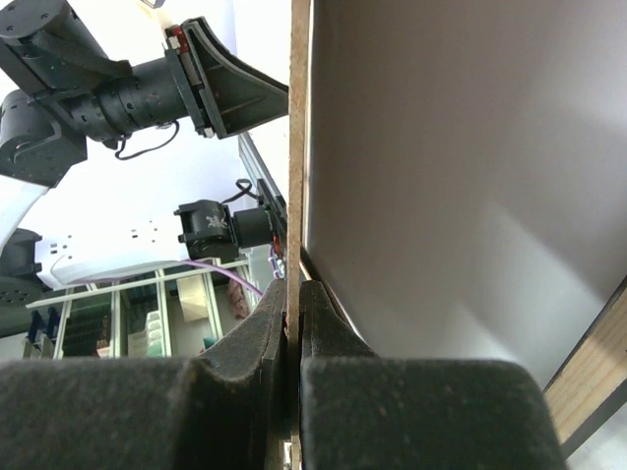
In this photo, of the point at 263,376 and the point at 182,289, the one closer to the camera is the point at 263,376.
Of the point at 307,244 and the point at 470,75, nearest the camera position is the point at 470,75.
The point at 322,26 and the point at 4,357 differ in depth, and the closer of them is the point at 322,26.
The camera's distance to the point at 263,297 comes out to 12.1 cm.
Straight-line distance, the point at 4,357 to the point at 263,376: 333.2 cm.
